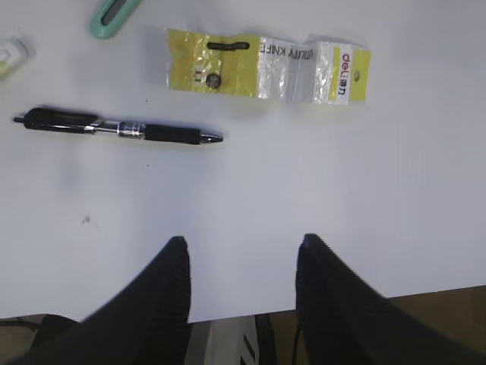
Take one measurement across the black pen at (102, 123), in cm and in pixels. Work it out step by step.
Actual size ≈ 14.8 cm
Edge pixels: (15, 115), (221, 135)
Apparent size = sqrt((221 - 15)^2 + (135 - 115)^2) = 207 px
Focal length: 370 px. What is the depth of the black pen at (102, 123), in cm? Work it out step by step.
Depth = focal length * actual size / apparent size = 370 * 14.8 / 207 = 26.5 cm
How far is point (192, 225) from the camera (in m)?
0.281
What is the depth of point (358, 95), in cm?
25.0
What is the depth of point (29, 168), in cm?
27.6
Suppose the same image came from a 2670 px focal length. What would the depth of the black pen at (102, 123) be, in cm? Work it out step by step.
Depth = focal length * actual size / apparent size = 2670 * 14.8 / 207 = 190.9 cm
